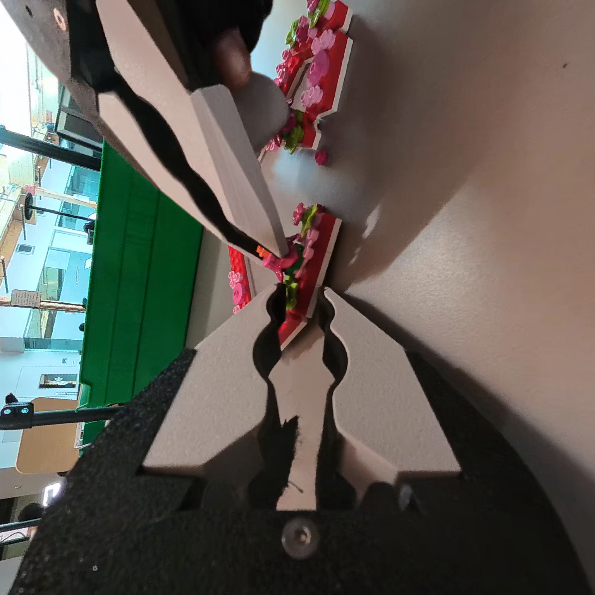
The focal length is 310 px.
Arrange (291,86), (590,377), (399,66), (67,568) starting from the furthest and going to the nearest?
(291,86) > (399,66) > (590,377) > (67,568)

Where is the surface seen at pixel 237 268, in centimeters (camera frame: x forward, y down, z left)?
(23.8, -2.1, 4.5)

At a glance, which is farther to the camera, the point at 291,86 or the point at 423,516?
the point at 291,86

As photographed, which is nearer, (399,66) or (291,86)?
(399,66)

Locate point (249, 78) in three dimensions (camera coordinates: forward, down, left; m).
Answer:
(0.125, -0.082, 0.018)

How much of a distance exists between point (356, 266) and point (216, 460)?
0.100m

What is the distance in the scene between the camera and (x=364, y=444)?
6.5 cm

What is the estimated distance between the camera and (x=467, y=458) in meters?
0.063

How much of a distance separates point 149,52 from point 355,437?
0.433 feet

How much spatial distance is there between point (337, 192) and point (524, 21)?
0.269ft

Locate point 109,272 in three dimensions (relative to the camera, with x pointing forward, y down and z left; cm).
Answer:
(31.7, -2.3, 18.9)

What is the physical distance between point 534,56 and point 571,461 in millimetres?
106

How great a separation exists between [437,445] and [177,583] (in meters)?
0.054

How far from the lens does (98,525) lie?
0.169ft

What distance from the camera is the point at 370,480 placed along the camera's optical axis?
0.212 feet

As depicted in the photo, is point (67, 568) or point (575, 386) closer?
point (67, 568)

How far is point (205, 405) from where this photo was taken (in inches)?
2.95

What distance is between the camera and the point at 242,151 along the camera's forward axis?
0.396 feet

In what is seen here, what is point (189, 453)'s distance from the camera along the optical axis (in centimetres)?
6.4

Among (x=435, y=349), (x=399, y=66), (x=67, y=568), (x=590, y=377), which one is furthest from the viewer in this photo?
(x=399, y=66)

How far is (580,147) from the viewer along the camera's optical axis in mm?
78

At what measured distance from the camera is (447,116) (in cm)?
11.2

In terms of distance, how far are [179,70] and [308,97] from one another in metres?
0.081
